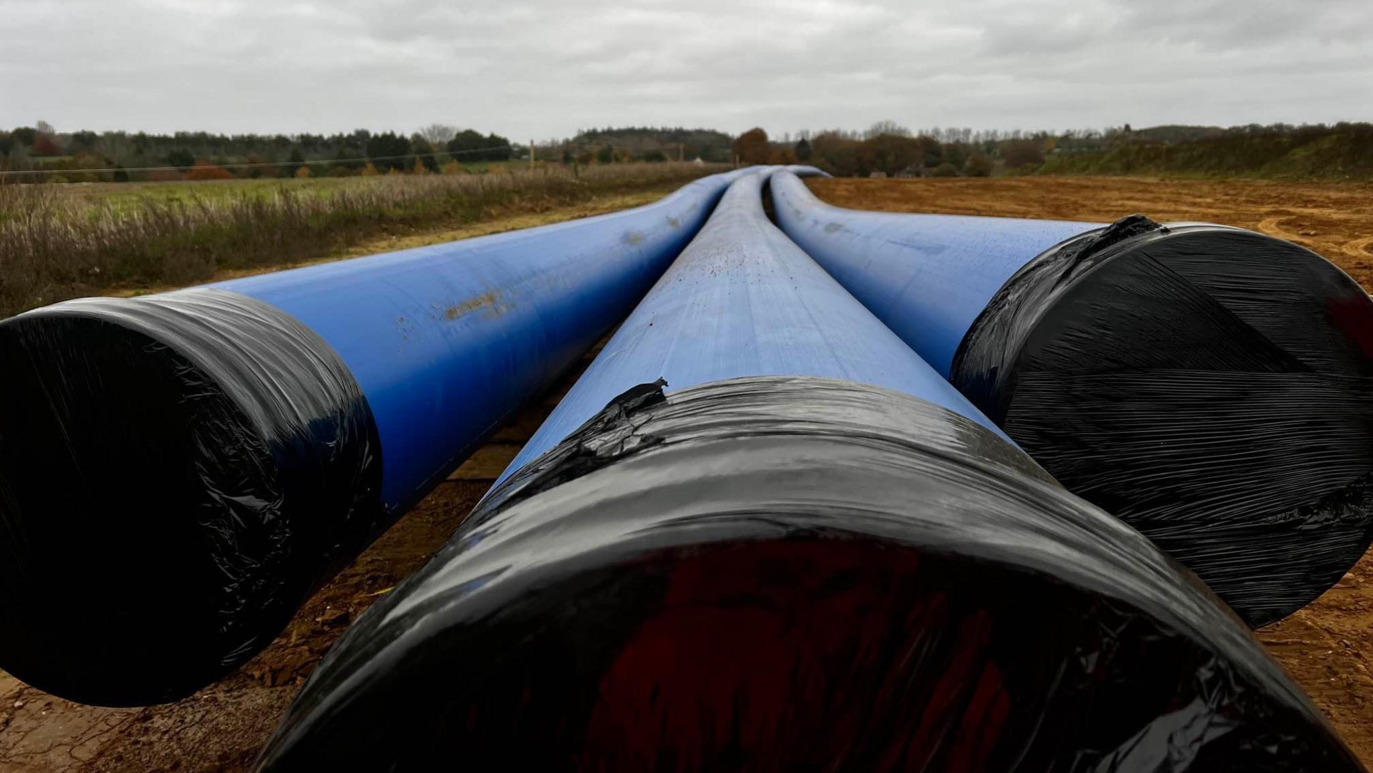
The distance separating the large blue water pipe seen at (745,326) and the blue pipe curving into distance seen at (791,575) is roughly 0.70 metres.
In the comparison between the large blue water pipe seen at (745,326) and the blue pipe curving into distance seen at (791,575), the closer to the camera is the blue pipe curving into distance.
